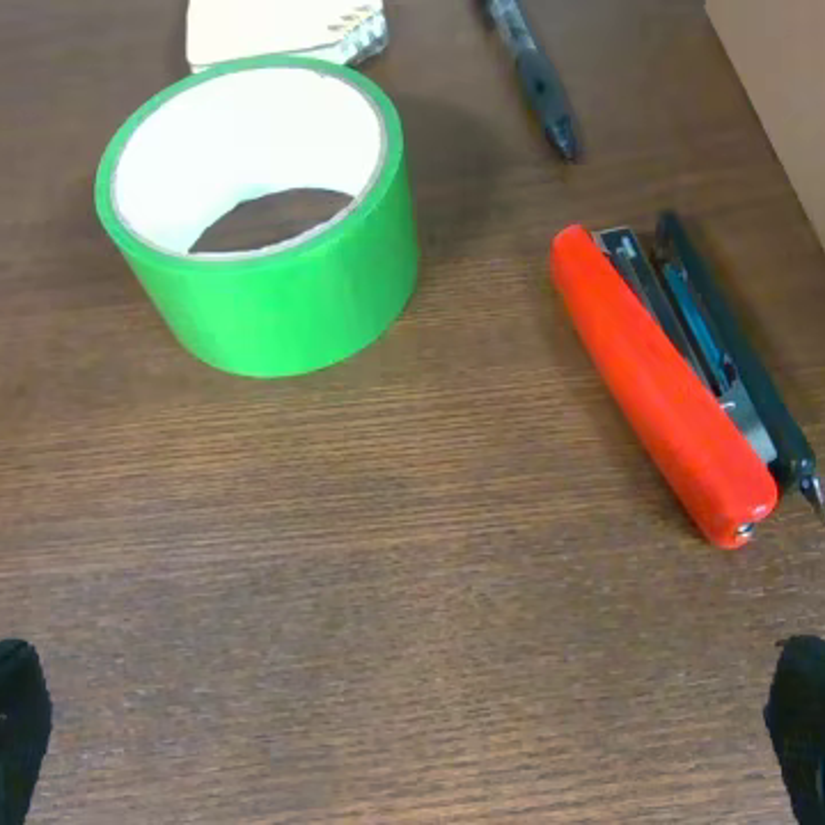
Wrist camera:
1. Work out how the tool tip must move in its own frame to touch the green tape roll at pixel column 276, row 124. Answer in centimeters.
Left by 4.8 cm, then up by 5.0 cm, then forward by 19.3 cm.
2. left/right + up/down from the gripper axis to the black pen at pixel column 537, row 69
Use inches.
Right by 1.8 in, then up by 2.6 in.
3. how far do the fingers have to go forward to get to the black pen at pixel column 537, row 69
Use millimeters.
242 mm.
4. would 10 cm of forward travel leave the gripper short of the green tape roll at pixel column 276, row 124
Yes.
